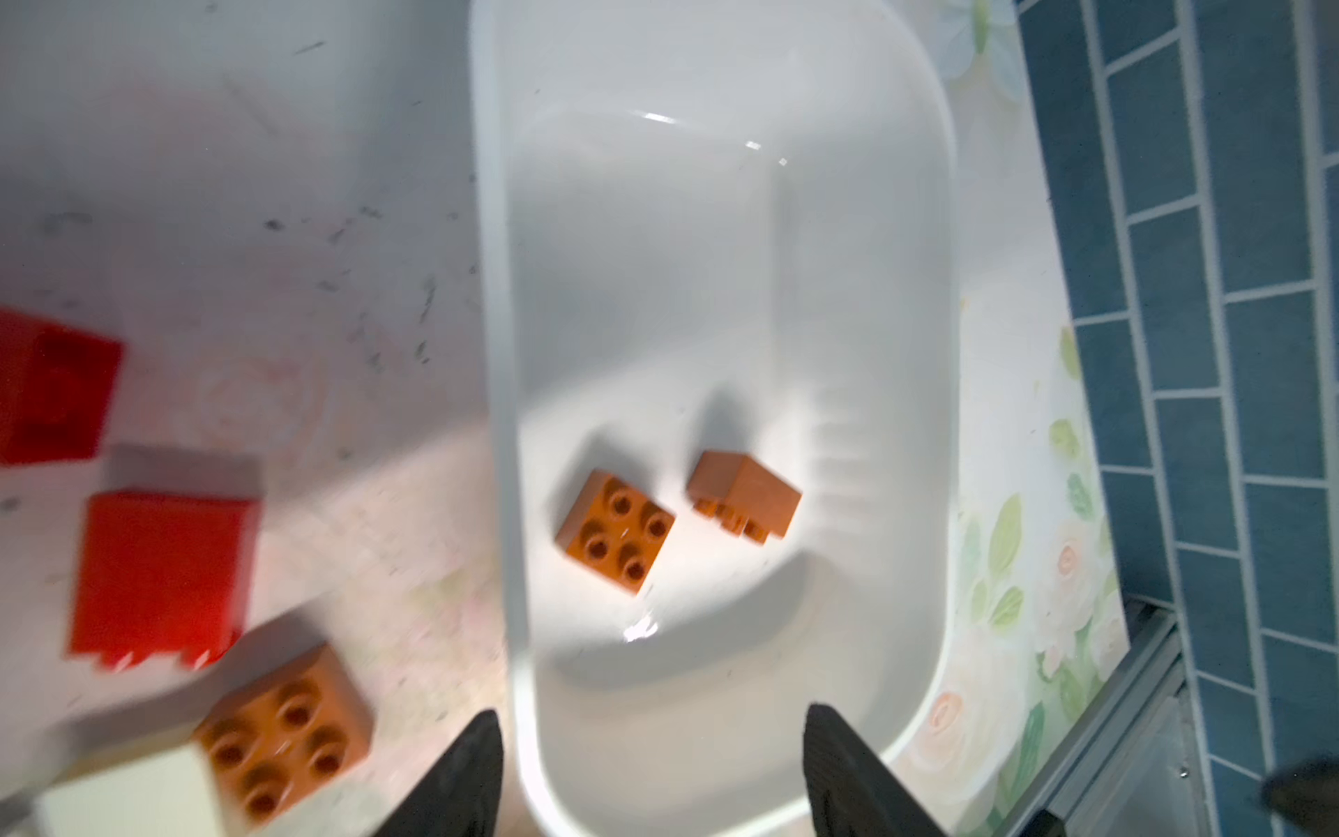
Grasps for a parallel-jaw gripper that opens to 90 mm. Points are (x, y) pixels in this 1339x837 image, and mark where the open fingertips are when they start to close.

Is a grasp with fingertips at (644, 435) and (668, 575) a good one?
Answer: No

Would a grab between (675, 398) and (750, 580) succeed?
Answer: Yes

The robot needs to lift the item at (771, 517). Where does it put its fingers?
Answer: [[709, 422], [726, 556]]

